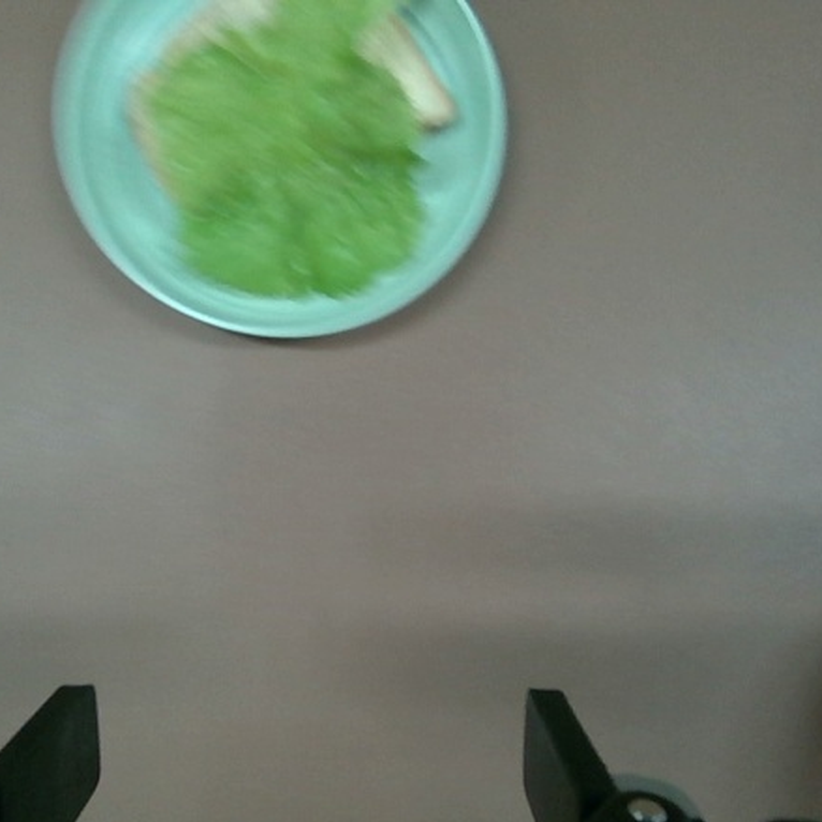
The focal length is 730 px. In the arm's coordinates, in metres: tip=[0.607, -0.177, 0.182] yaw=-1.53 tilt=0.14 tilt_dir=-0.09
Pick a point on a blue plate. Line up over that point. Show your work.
Blue plate: at (118, 38)
Spot straight below the gripper: (329, 606)
Gap right in the image ~ -0.094 m
Gap up in the image ~ 0.266 m
Image right, in the arm's axes = (cos(yaw), sin(yaw)) = (cos(-1.53), sin(-1.53)) = (0.041, -0.999)
Image up, in the arm's axes = (-sin(yaw), cos(yaw)) = (0.999, 0.041)
Move = gap right * image right + gap up * image up = -0.094 * (0.041, -0.999) + 0.266 * (0.999, 0.041) = (0.262, 0.105) m
Goal = tip + move = (0.607, -0.177) + (0.262, 0.105) = (0.869, -0.072) m
Distance to move = sqrt(0.262**2 + 0.105**2) = 0.282 m
Lined up before the move (within 0.02 m)? 0.282 >= 0.02, so no
